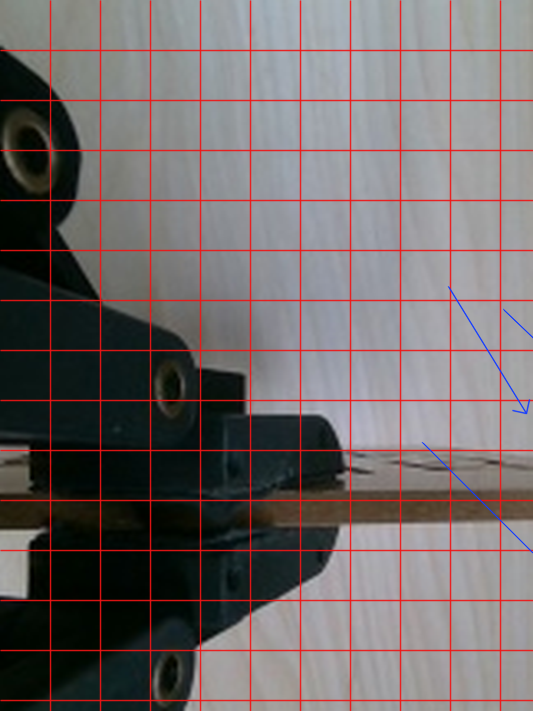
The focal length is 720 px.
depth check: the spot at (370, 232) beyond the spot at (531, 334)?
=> no
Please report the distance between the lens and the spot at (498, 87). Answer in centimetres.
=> 26.2
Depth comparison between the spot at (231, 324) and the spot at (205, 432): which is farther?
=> spot at (231, 324)
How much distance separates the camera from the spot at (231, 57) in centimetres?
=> 22.5
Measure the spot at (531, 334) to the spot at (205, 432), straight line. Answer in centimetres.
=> 25.0
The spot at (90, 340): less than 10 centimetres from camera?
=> yes
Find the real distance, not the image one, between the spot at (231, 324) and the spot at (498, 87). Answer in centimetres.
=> 12.9
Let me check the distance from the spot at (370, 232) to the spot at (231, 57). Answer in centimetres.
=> 7.3
